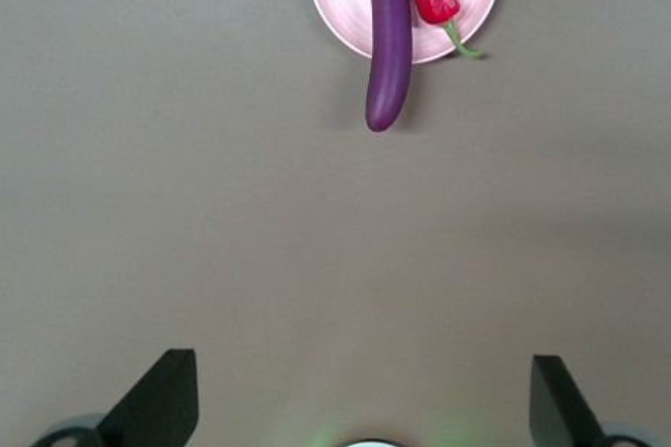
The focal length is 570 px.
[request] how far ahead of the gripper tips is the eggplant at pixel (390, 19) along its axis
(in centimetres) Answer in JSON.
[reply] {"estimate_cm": 41}
